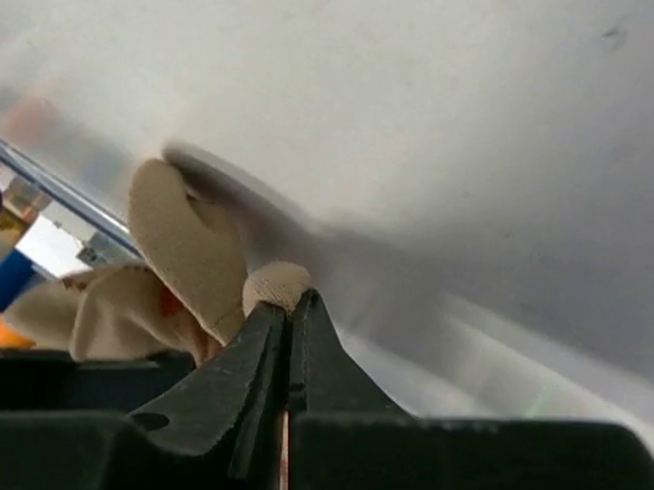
Tell me whether the point at (x=183, y=91) is closer to the camera than the point at (x=498, y=191). Answer: no
What's the camera's distance to the point at (x=124, y=155)? Answer: approximately 8.5 inches
Say the depth of the point at (x=85, y=0). Answer: approximately 4.5 inches
Is the point at (x=406, y=37) farther from the camera than the point at (x=304, y=234), or is it the other way around? Answer: the point at (x=304, y=234)
At what distance from the camera does the point at (x=171, y=158) appear? Answer: approximately 6.9 inches
